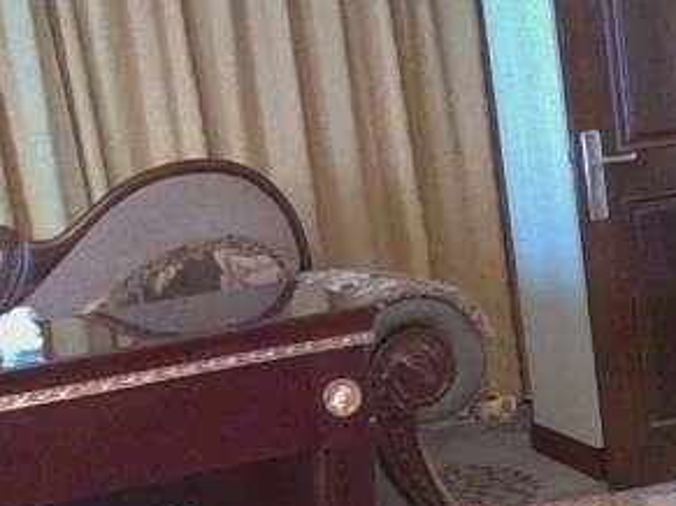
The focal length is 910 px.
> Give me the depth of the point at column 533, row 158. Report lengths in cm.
approx. 270.6 cm
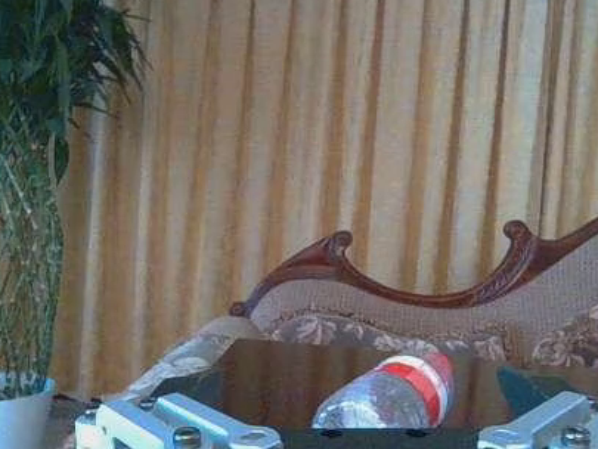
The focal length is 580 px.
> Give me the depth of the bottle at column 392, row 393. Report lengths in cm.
approx. 37.4 cm
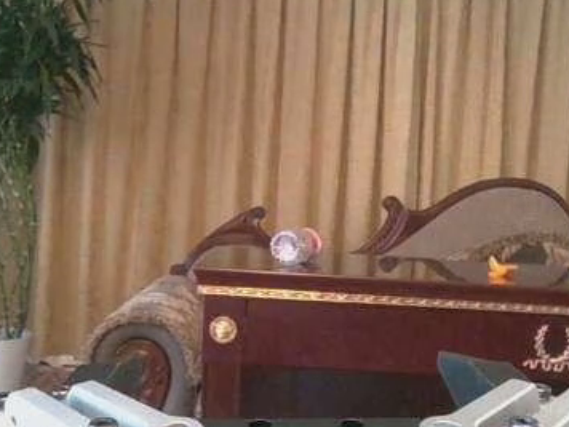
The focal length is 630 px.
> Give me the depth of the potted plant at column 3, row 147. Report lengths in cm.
approx. 238.6 cm
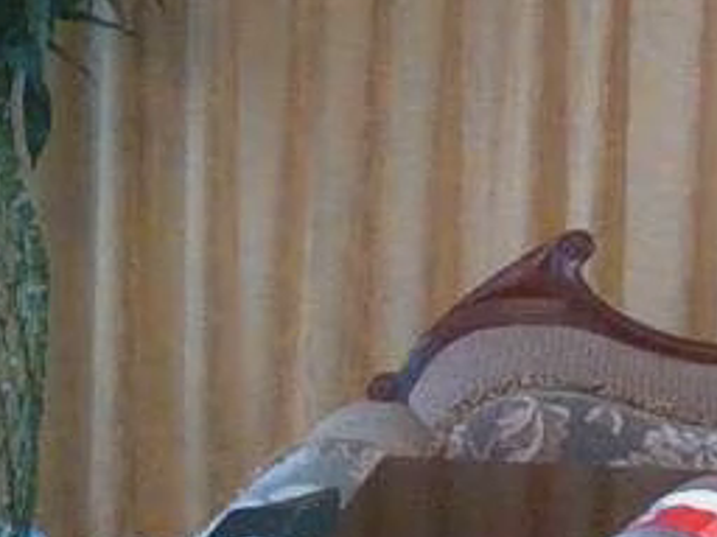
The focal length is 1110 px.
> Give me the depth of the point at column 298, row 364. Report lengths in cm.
approx. 253.7 cm
